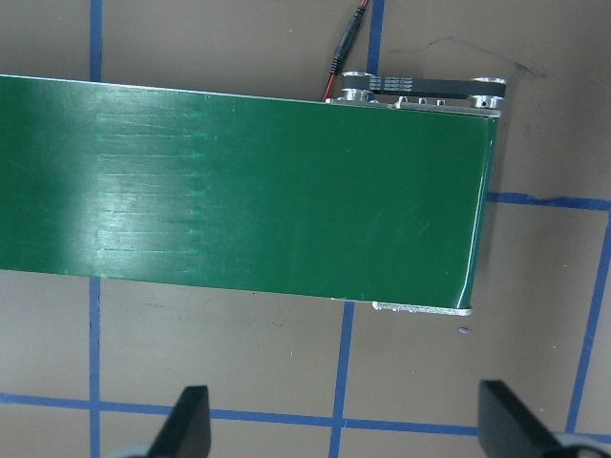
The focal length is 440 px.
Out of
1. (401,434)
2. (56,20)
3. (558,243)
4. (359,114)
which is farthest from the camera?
(401,434)

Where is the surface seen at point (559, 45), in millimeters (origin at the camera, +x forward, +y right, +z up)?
(386, 220, 161)

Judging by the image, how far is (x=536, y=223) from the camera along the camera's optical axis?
0.414 metres

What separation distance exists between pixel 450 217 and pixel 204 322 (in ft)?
0.817

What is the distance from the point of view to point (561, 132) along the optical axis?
0.399 metres

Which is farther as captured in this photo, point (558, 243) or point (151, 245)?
point (558, 243)

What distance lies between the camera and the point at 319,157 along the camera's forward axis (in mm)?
338

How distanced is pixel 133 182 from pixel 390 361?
11.41 inches

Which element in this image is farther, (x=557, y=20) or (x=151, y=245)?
(x=557, y=20)

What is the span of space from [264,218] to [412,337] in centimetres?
19.8

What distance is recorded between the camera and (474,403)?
1.460 ft

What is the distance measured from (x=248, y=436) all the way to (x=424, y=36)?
0.419 meters

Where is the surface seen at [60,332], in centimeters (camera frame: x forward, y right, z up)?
(43.2, -24.4, -10.2)

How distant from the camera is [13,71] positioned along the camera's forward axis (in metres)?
0.389

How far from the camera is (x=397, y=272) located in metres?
0.353

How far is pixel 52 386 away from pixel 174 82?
324 mm

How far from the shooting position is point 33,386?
44.1 cm

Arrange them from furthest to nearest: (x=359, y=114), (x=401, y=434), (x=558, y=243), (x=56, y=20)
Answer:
(x=401, y=434), (x=558, y=243), (x=56, y=20), (x=359, y=114)

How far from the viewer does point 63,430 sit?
0.450 m

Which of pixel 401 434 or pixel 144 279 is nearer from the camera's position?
pixel 144 279

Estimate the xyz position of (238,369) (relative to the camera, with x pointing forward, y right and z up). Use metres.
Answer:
(0.438, -0.071, -0.141)

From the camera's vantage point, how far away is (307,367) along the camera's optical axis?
17.25 inches

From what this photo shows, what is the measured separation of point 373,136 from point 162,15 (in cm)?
21.5
